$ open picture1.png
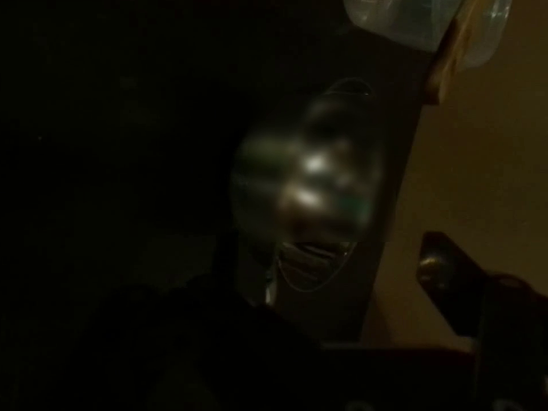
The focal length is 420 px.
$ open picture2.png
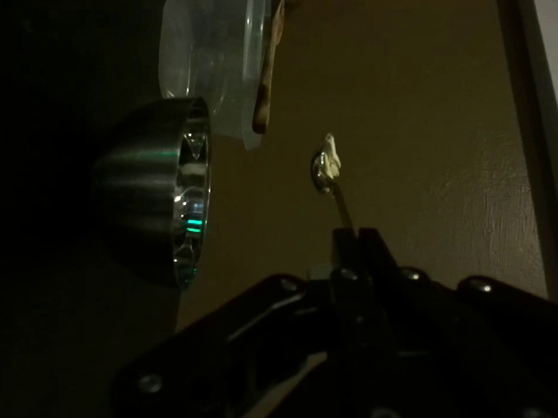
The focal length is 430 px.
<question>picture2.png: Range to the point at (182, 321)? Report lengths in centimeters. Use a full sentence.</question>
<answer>The range from the camera to the point at (182, 321) is 55.4 centimeters.</answer>
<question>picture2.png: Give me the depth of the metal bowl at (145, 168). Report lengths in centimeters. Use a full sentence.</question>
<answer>Measured from the camera, the metal bowl at (145, 168) is 22.3 centimeters away.</answer>
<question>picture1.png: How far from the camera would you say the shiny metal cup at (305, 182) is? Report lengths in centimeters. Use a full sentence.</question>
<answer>The shiny metal cup at (305, 182) is at a depth of 23.5 centimeters.</answer>
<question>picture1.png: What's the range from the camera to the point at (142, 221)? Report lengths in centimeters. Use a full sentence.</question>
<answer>The range from the camera to the point at (142, 221) is 21.0 centimeters.</answer>
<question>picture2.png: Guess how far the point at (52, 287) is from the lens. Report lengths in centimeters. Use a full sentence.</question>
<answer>The point at (52, 287) has a depth from the camera of 22.5 centimeters.</answer>
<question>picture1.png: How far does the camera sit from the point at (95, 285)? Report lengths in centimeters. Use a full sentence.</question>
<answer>The range from the camera to the point at (95, 285) is 19.6 centimeters.</answer>
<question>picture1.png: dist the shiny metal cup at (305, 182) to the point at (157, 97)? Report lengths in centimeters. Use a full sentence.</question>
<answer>The direct distance between the shiny metal cup at (305, 182) and the point at (157, 97) works out to 9.1 centimeters.</answer>
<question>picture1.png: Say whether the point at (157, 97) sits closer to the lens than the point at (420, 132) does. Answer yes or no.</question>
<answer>yes</answer>
